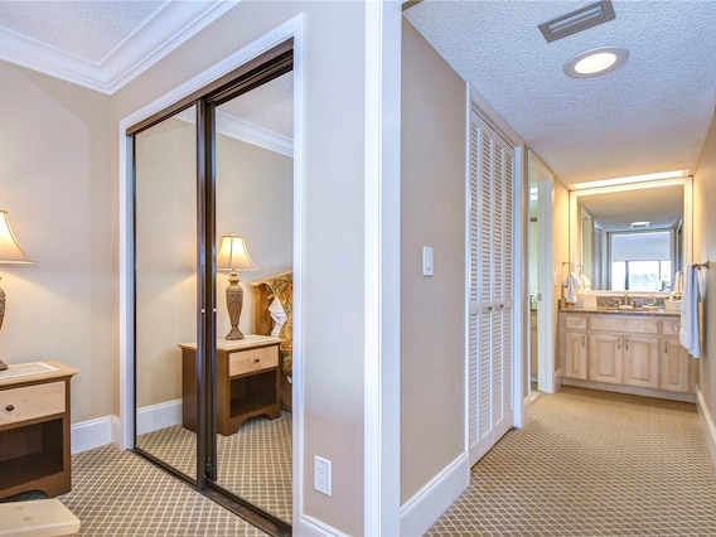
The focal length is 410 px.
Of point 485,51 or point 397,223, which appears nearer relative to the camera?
point 397,223

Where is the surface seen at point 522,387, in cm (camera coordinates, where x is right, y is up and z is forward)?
(121, -88, 301)

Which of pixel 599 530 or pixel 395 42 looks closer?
pixel 395 42

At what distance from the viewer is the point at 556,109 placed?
252cm

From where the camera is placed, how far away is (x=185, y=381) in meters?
2.36

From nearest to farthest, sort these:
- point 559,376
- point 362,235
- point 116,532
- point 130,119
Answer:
point 362,235, point 116,532, point 130,119, point 559,376

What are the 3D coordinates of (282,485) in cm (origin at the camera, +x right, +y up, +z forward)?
(-36, -105, 199)

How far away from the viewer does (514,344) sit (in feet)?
9.62

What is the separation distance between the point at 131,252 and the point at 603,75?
2.85 meters

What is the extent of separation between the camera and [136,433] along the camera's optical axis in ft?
8.37

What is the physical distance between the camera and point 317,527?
1.55 m

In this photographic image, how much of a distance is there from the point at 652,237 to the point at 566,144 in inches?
70.0

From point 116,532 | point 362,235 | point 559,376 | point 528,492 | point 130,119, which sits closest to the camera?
point 362,235

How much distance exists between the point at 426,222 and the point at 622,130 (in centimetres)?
199

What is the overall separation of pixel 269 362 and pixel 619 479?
1.98 meters

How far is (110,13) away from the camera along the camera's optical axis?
2057mm

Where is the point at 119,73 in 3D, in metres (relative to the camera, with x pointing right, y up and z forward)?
(-1.46, 1.19, 2.54)

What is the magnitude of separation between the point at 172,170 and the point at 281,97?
92 centimetres

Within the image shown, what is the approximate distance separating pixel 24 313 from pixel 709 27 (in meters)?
3.62

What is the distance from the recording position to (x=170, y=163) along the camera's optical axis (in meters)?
2.42

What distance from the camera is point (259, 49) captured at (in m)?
1.77

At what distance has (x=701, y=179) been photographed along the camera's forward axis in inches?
125

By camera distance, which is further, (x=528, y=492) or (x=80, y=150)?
(x=80, y=150)
